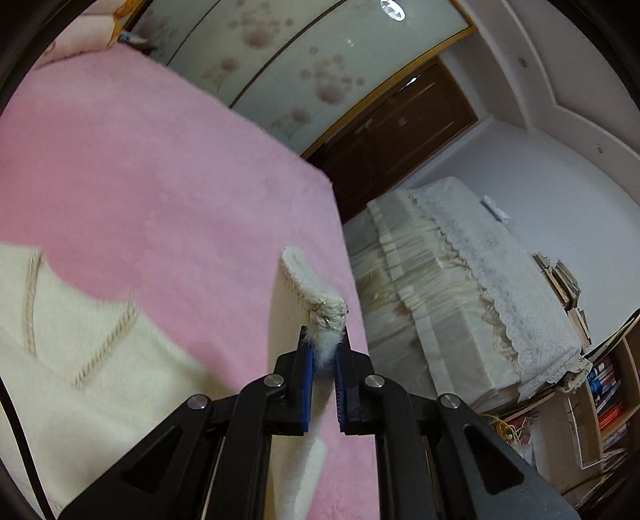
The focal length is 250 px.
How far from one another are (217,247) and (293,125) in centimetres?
162.0

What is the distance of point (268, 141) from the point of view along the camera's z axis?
962 millimetres

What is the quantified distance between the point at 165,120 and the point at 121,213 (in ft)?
1.39

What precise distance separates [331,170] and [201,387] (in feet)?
8.34

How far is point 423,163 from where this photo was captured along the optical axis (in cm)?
243.2

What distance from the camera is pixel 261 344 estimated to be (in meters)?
0.35

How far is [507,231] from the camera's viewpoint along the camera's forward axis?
1.10 m

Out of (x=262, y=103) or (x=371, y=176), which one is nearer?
(x=262, y=103)

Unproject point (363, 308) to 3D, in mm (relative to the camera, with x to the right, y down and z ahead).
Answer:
(222, 191, 1218)

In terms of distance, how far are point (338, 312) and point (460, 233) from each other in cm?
135.4

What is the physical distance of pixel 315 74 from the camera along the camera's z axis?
1355 mm

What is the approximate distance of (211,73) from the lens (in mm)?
1240

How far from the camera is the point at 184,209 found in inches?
15.46

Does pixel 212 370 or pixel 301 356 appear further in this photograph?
pixel 212 370

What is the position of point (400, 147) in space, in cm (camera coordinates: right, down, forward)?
(86.7, -132.8, 231.9)

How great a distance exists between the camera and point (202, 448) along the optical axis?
1.92 inches

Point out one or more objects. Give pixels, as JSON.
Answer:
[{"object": "sweater", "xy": [92, 360]}]
